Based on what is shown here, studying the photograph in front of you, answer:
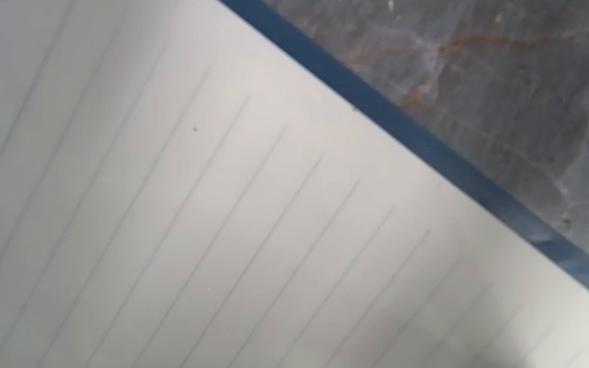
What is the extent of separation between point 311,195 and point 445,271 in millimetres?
34

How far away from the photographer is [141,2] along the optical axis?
3.29 inches

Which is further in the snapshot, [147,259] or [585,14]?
[147,259]

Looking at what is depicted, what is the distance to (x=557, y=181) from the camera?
0.081 m

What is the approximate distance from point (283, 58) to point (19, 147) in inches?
2.33

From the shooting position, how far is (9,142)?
9.3 centimetres

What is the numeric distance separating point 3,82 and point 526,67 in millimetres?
107

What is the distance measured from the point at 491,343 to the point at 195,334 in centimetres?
6.9

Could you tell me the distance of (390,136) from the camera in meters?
0.083

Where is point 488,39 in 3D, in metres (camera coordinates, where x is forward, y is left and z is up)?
(0.077, -0.039, 0.027)

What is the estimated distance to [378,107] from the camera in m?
0.082

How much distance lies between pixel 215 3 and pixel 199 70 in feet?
0.042

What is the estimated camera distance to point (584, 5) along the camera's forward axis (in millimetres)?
74

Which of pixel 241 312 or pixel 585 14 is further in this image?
pixel 241 312

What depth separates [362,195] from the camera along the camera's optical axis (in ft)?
0.281

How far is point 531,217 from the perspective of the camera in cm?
8.3

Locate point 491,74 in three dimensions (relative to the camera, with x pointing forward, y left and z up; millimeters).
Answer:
(78, -41, 21)

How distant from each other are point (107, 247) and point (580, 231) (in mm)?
105

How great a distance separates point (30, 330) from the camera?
0.102 m

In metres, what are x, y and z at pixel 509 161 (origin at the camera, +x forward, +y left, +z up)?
(0.082, -0.046, 0.004)
